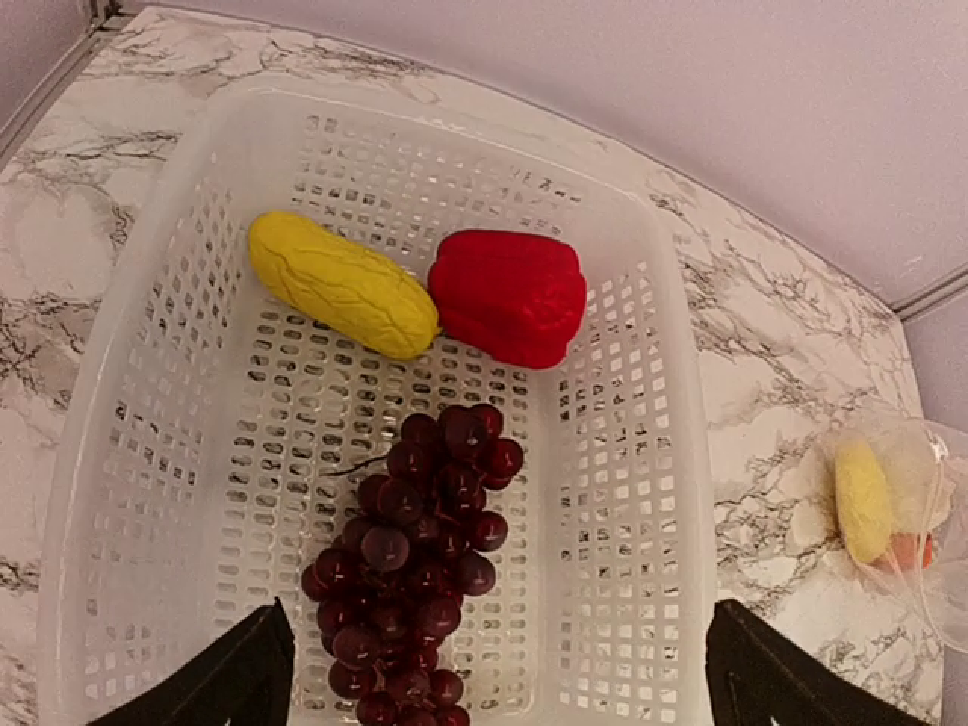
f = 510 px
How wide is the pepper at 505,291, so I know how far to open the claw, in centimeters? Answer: 8.9 cm
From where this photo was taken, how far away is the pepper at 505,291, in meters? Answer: 0.276 m
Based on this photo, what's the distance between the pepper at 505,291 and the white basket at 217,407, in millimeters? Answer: 170 mm
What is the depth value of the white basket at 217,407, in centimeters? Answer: 24.6 cm
